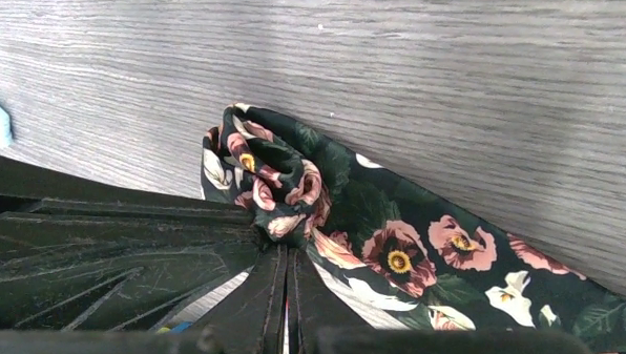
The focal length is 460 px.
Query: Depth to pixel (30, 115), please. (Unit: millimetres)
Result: 265
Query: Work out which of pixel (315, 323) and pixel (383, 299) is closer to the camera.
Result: pixel (315, 323)
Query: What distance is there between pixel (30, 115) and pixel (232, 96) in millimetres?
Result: 170
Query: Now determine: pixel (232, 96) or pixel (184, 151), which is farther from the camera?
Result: pixel (184, 151)
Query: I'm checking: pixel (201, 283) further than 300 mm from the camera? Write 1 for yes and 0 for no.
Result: 0
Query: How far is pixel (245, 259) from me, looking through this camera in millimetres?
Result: 135
